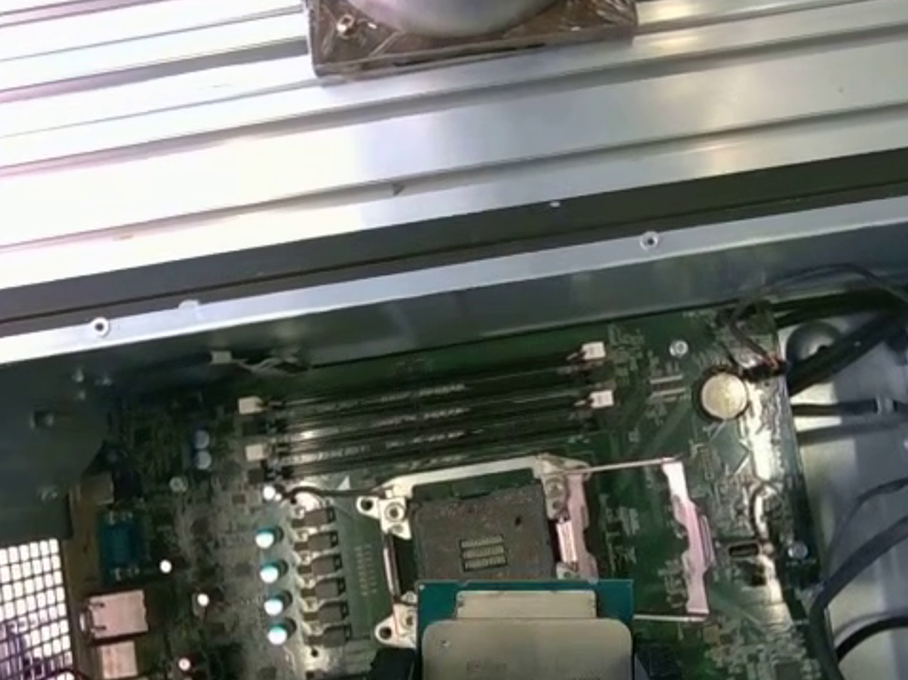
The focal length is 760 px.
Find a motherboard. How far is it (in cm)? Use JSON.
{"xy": [285, 496], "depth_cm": 33.0}
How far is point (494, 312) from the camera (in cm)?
27.8
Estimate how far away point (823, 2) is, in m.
0.367
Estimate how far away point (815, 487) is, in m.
0.340
